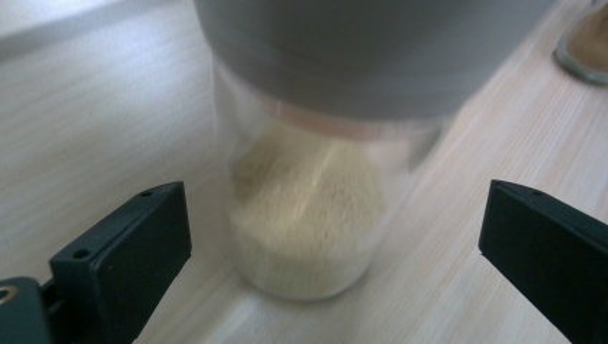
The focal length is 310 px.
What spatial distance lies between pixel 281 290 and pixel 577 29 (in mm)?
278

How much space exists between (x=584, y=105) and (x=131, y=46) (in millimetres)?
301

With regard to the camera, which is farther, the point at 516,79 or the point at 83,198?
the point at 516,79

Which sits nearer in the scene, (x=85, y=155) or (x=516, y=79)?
(x=85, y=155)

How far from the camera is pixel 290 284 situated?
4.71 inches

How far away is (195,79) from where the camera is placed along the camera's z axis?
17.9 cm

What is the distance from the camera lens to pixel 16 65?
0.17m

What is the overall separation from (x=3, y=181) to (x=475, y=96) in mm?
253

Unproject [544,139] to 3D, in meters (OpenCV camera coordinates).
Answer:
(0.145, -0.020, 0.187)

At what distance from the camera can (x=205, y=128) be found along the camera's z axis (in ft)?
0.52

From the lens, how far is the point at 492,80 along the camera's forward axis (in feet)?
0.71

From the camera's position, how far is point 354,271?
0.13 meters

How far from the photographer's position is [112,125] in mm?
153

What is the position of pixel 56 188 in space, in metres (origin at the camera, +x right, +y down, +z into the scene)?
(-0.105, 0.007, 0.131)

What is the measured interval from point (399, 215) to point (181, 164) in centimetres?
10.4

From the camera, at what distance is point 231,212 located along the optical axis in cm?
13.4
